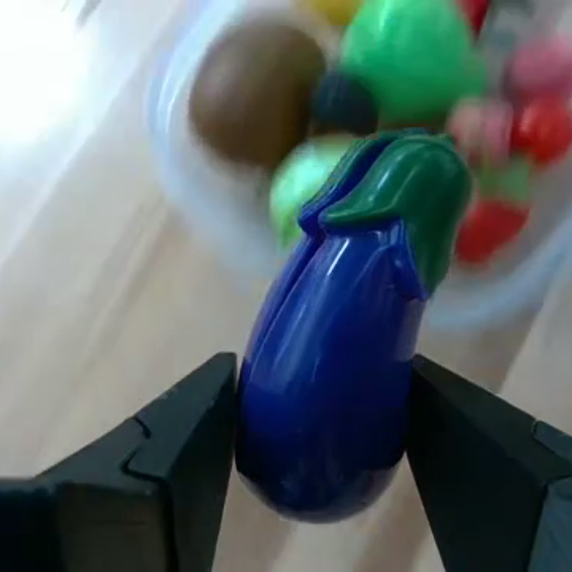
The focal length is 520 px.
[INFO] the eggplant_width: 0.03 metres
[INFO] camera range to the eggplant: 0.08 metres
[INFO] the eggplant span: 0.07 metres
